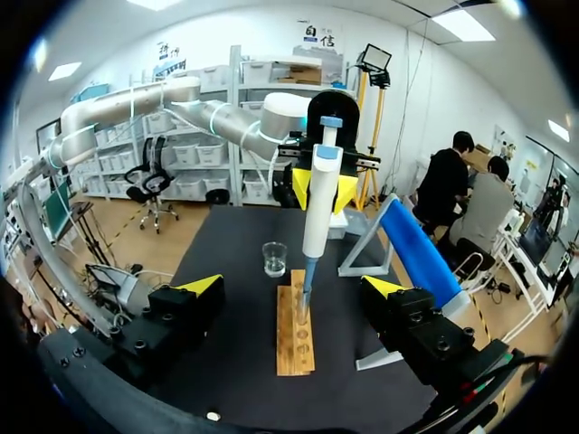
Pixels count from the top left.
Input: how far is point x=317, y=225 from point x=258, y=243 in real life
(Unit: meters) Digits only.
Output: 0.48
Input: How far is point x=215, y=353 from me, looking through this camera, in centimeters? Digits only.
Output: 31
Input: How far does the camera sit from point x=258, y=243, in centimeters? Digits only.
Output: 63
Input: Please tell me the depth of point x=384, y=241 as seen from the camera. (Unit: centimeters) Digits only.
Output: 185
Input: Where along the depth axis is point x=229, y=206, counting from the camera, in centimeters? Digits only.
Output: 81
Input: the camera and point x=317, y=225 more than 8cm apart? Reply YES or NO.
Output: YES
